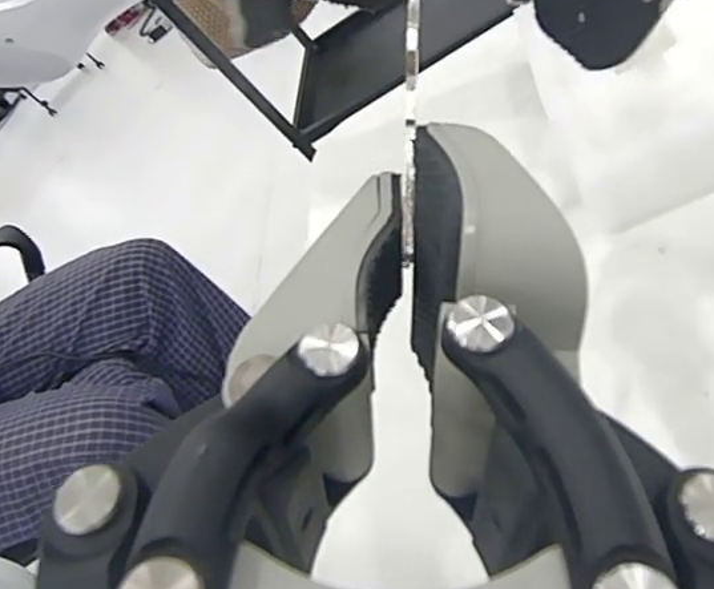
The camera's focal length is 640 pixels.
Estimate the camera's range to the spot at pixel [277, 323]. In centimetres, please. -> 9.4 centimetres or so.
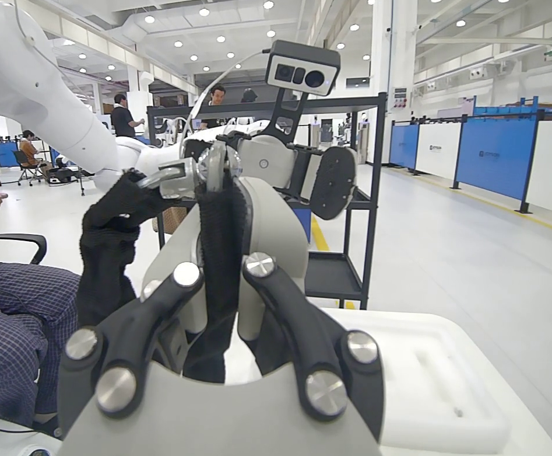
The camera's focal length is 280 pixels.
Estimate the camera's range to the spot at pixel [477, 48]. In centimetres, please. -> 548.5 centimetres or so.
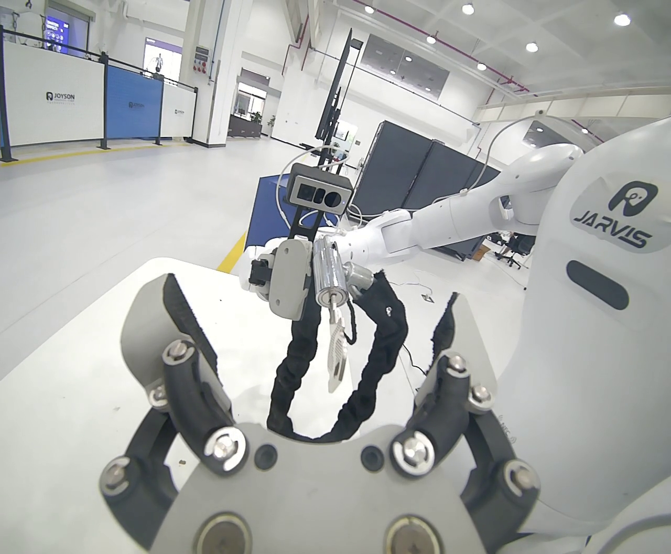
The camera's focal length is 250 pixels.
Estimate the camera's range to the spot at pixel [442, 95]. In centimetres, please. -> 608.3 centimetres or so.
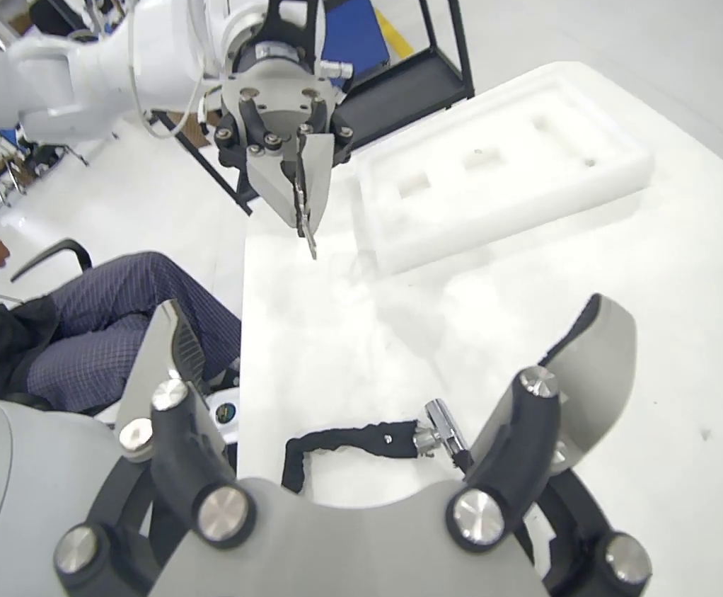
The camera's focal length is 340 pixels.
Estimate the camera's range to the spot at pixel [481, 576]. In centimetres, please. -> 5.3 centimetres or so.
